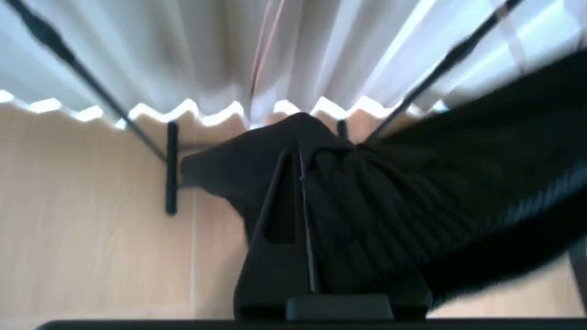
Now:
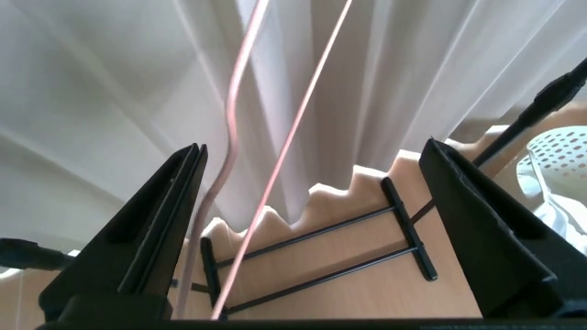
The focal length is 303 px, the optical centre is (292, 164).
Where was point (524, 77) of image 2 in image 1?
[475, 61]
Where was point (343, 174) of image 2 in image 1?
[308, 98]
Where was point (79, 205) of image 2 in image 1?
[69, 45]
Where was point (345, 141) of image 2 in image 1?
[316, 66]
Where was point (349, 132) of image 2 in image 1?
[321, 58]
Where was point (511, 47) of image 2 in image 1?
[468, 26]
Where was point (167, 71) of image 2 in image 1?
out of view
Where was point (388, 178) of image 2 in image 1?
[345, 121]
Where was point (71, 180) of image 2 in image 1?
[70, 15]
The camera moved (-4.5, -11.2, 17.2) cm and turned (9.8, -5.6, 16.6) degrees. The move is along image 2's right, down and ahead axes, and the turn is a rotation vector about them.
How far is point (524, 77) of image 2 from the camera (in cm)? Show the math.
Same point in image 1: (475, 61)
Lens distortion: small
With the camera's turn undone = (475, 61) rotated by (-9.8, 5.6, -16.6) degrees = (475, 60)
Parallax in x = 475 - 524 = -49 px
Pixels from centre = 475 - 292 = 183 px
Depth = (focal length · move right - pixels from centre · move ahead) / parallax = (303 · (-4.5) - 183 · 17.2) / (-49) = (-1363.5 - 3147.6) / (-49) = -4511.1 / (-49) = 92.1 cm
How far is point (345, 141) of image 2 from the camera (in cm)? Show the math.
Same point in image 1: (316, 66)
Lens distortion: small
With the camera's turn undone = (316, 66) rotated by (-9.8, 5.6, -16.6) degrees = (323, 113)
Parallax in y = 113 - 141 = -28 px
Pixels from centre = 113 - 164 = -51 px
Depth = (focal length · move down - pixels from centre · move ahead) / parallax = (303 · (-11.2) - (-51) · 17.2) / (-28) = (-3393.6 - (-877.2)) / (-28) = -2516.4 / (-28) = 89.9 cm
